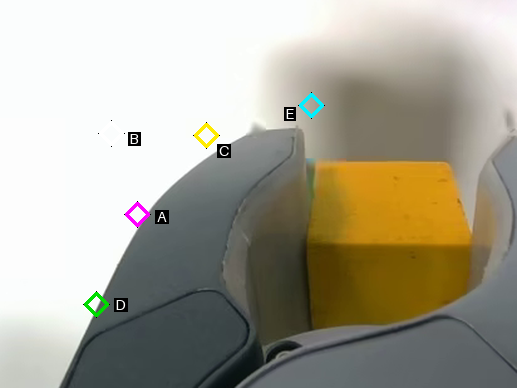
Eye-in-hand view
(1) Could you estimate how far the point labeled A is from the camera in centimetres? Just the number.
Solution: 25.9
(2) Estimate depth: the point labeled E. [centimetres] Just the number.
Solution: 21.1
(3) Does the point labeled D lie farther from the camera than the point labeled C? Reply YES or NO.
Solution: YES
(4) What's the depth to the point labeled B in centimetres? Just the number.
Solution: 23.4
